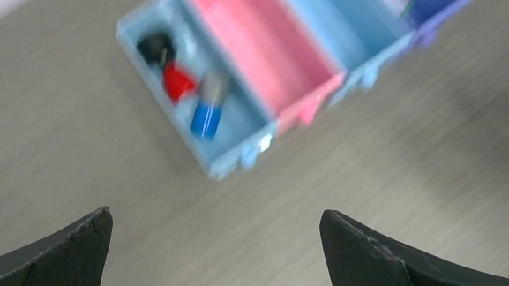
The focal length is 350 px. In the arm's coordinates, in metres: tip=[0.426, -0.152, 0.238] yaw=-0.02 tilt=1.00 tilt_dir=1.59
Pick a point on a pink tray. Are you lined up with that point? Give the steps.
Pink tray: pixel (273, 50)
Spot straight below the gripper: (232, 214)
Error right in the image: about 0.045 m
Error up in the image: about 0.179 m
Image right, in the arm's axes = (cos(yaw), sin(yaw)) = (cos(-0.02), sin(-0.02)) = (1.000, -0.020)
Image up, in the arm's axes = (-sin(yaw), cos(yaw)) = (0.020, 1.000)
Move = error right * image right + error up * image up = 0.045 * (1.000, -0.020) + 0.179 * (0.020, 1.000) = (0.049, 0.178) m
Target = tip + move = (0.426, -0.152) + (0.049, 0.178) = (0.475, 0.026) m
Distance to move = sqrt(0.049^2 + 0.178^2) = 0.185 m
Lined up (within 0.02 m)? 0.185 >= 0.02, so no
